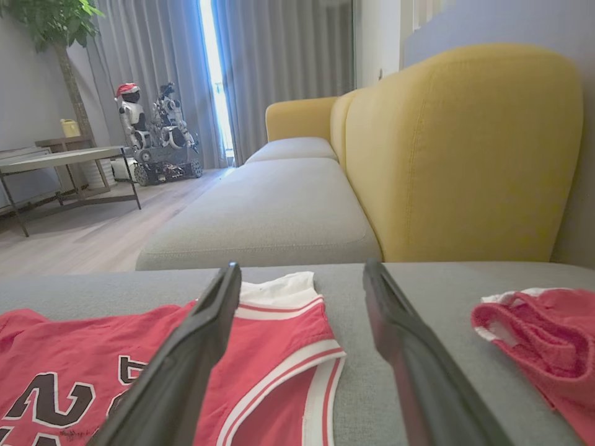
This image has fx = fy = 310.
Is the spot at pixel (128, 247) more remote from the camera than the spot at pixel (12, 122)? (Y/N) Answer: N.
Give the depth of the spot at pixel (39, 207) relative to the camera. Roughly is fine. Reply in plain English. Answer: 2.6 metres or so.
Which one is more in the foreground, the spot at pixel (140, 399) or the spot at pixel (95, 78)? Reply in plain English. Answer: The spot at pixel (140, 399) is in front.
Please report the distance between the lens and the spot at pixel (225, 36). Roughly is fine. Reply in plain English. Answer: The depth is 3.5 metres.
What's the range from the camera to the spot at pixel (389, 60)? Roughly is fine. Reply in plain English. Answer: I'd say 1.9 metres.
